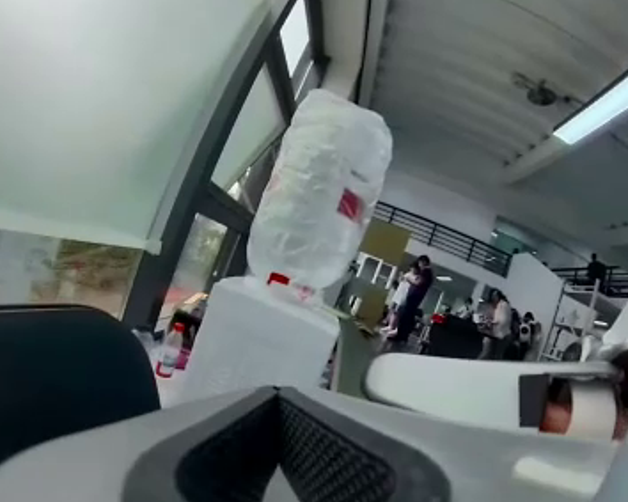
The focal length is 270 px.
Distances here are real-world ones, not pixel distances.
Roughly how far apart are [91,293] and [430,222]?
5.63 m

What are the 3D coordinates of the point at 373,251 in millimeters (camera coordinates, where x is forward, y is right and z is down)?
(4331, 960, -1)

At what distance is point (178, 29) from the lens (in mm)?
606

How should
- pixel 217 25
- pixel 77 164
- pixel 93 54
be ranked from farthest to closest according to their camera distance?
pixel 217 25 > pixel 77 164 > pixel 93 54

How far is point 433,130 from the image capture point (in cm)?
277.2

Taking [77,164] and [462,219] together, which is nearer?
[77,164]

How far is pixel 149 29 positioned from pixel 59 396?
0.85 metres

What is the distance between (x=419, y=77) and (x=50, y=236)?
8.998ft

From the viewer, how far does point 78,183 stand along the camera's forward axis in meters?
0.52

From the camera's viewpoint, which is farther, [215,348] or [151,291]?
[151,291]

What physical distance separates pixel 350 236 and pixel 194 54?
2.620 ft

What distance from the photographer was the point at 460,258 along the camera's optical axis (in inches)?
208.81

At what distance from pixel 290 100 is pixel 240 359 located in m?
1.55

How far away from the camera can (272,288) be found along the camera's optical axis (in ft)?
1.83

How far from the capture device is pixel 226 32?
0.81m

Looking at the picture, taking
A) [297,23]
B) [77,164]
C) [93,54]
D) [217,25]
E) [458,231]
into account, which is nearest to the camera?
[93,54]

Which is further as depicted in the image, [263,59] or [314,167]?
[263,59]

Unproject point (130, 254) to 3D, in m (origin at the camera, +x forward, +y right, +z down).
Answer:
(0.840, -0.667, 0.011)

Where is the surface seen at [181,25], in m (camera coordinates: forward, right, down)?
(0.610, -0.375, -0.693)

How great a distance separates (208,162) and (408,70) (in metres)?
2.12

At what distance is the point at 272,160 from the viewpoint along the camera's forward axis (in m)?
1.78

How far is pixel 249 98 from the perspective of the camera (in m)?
1.20

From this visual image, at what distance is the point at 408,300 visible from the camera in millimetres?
4488
